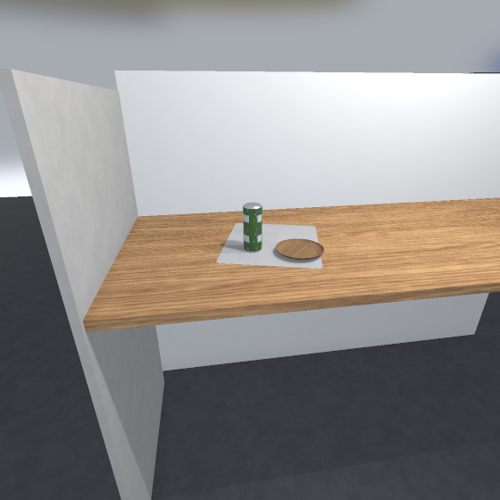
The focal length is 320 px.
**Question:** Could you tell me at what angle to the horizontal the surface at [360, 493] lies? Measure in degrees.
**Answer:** 0

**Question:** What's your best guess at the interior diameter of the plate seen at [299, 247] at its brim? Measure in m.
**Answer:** 0.133

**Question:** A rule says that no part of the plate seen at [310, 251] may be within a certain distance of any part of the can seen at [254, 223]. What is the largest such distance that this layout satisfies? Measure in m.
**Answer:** 0.041

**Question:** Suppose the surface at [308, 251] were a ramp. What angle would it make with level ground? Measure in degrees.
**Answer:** 1

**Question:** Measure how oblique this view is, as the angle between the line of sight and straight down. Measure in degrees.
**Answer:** 66

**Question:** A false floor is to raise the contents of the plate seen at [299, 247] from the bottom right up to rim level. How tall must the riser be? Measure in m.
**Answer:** 0.013

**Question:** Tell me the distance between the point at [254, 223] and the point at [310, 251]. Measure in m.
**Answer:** 0.182

